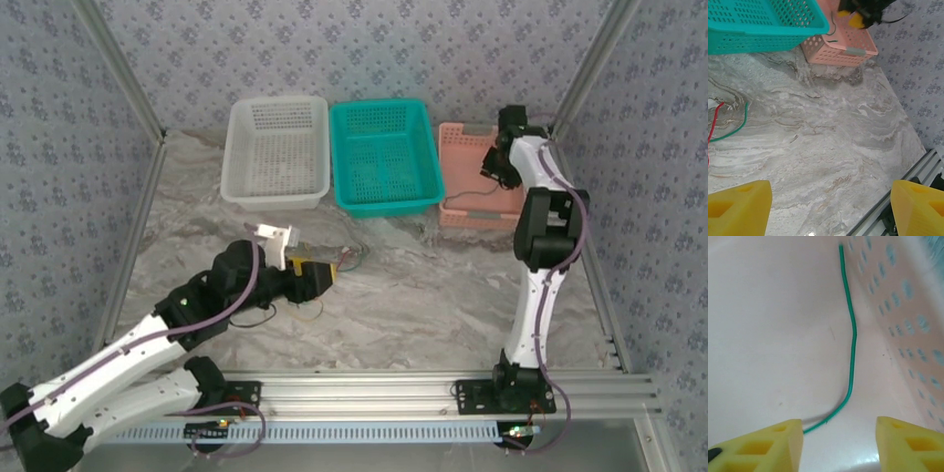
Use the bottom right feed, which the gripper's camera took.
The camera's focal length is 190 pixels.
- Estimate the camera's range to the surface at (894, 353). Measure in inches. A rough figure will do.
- 5 inches
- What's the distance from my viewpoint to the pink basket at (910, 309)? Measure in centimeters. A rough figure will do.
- 8 centimeters
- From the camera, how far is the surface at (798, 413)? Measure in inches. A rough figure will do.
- 6 inches
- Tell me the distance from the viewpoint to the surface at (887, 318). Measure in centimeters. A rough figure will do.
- 12 centimeters
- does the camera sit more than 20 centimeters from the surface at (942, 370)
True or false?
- false
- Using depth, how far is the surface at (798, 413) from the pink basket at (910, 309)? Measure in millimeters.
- 114 millimeters
